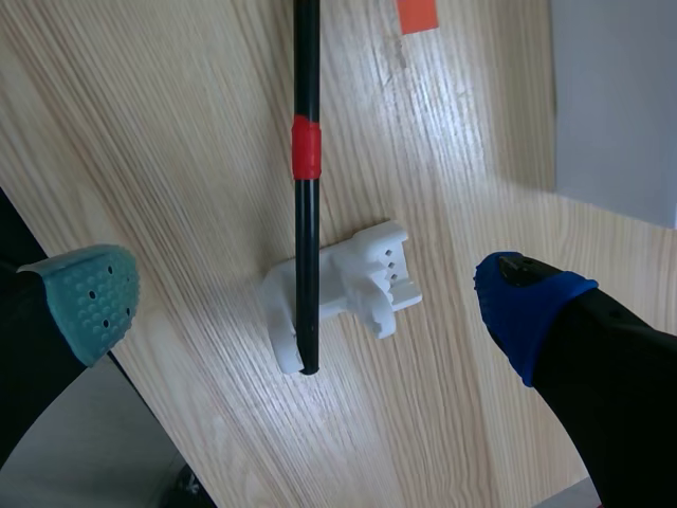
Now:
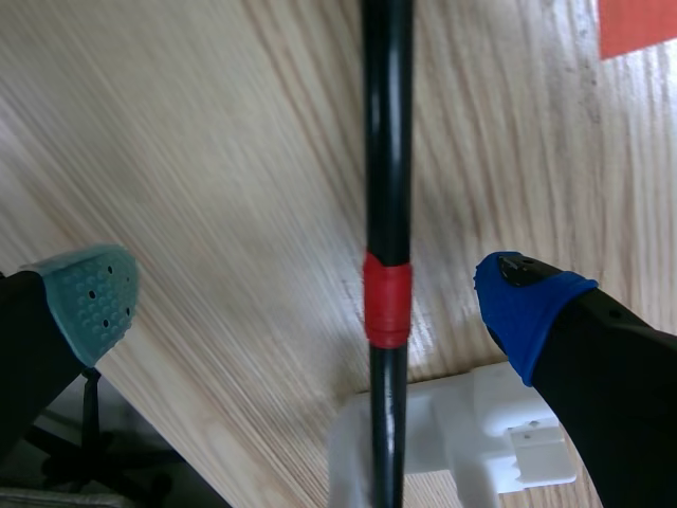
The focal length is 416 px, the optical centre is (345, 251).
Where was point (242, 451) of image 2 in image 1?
[178, 342]
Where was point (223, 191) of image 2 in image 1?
[193, 93]
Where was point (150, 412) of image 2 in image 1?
hidden
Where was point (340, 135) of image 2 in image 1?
[273, 62]
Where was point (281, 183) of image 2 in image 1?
[234, 90]
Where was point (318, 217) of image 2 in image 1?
[256, 116]
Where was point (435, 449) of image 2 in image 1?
[337, 285]
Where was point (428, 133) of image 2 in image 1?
[322, 65]
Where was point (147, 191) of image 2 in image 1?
[136, 89]
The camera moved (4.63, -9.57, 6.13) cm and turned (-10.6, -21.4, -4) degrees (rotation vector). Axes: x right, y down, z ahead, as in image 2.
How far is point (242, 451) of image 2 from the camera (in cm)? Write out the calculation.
Same point in image 1: (178, 342)
Lens distortion: small
Corrected for the turn = (178, 342) rotated by (10.6, 21.4, 4) degrees = (341, 254)
Parallax in y = 254 - 451 = -197 px
Pixels from centre = 254 - 251 = 3 px
Depth = (focal length * move down - pixels from centre * move ahead) / parallax = (416 * (-9.57) - 3 * 6.13) / (-197) = (-3981.12 - 18.39) / (-197) = -3999.51 / (-197) = 20.3 cm
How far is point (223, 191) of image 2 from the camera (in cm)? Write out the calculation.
Same point in image 1: (193, 93)
Lens distortion: small
Corrected for the turn = (193, 93) rotated by (10.6, 21.4, 4) degrees = (363, 4)
Parallax in y = 4 - 191 = -187 px
Pixels from centre = 4 - 251 = -247 px
Depth = (focal length * move down - pixels from centre * move ahead) / parallax = (416 * (-9.57) - (-247) * 6.13) / (-187) = (-3981.12 - (-1514.11)) / (-187) = -2467.01 / (-187) = 13.2 cm
